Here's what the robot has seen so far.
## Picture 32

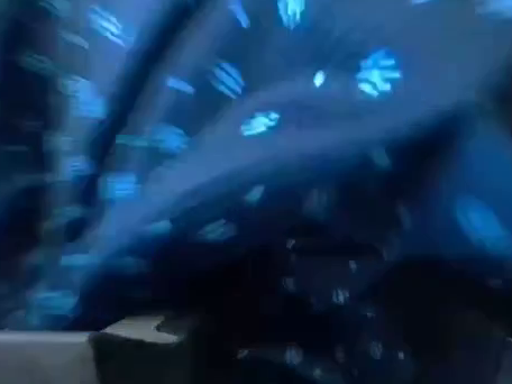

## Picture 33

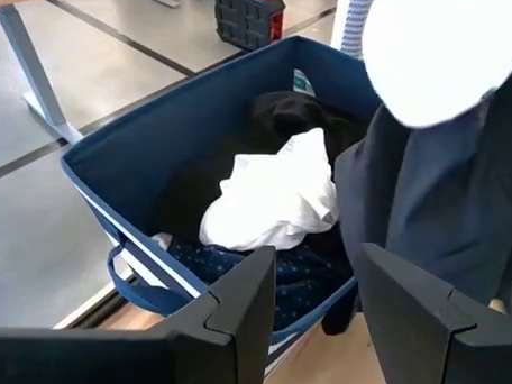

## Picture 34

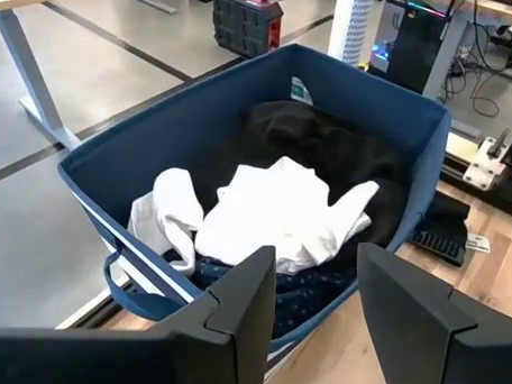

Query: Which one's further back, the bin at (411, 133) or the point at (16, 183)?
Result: point at (16, 183)
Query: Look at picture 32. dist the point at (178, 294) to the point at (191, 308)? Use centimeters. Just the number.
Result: 0.8
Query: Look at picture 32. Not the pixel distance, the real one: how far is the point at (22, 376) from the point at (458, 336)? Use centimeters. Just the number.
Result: 6.7
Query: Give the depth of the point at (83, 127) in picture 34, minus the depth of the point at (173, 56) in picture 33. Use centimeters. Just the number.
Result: -58.3
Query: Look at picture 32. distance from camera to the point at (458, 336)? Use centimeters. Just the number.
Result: 6.5
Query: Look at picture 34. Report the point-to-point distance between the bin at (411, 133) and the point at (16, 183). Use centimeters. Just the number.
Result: 190.4
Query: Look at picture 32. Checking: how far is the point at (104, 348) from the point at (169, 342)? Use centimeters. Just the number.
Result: 1.9
